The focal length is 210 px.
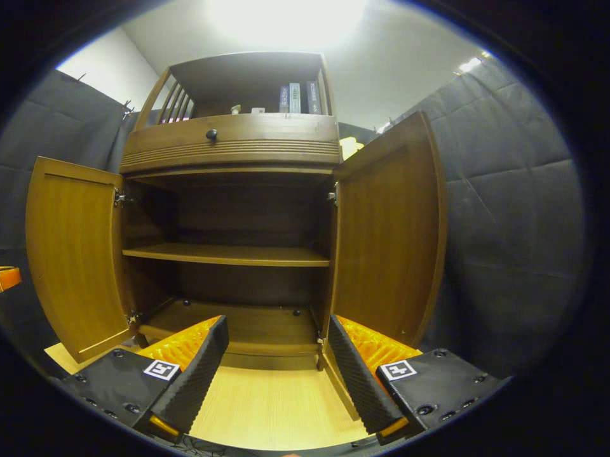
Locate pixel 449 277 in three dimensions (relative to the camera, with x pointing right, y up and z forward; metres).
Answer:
(0.653, -0.234, 0.719)

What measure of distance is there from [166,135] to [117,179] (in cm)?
17.5

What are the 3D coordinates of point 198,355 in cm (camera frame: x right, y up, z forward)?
(-5.3, -7.6, 7.6)

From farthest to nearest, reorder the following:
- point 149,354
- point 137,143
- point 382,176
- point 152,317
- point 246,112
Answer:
point 246,112 > point 152,317 > point 137,143 > point 382,176 > point 149,354

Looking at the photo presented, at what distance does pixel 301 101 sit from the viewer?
0.565 meters

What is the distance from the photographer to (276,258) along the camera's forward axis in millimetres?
437

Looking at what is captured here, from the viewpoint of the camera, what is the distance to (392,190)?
23.2cm

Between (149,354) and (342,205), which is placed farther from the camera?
(342,205)

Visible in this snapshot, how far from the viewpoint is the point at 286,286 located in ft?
2.533

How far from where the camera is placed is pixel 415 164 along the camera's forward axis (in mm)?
181

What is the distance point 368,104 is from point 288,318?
5.348 feet

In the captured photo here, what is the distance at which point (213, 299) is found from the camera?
2.389 feet

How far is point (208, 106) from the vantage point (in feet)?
2.299

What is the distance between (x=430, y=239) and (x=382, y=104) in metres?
1.556

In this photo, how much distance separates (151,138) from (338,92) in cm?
136.2

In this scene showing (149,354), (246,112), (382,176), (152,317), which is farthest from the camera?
(246,112)

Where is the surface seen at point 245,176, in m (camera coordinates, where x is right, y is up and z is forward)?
(-0.138, 0.141, 0.456)

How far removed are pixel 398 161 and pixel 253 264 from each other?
0.339 meters

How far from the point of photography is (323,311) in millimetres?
484

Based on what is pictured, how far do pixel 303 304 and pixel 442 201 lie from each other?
0.749 m

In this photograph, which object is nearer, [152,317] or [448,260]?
[152,317]

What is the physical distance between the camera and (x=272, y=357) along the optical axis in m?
0.507

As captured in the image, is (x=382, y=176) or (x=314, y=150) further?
(x=314, y=150)
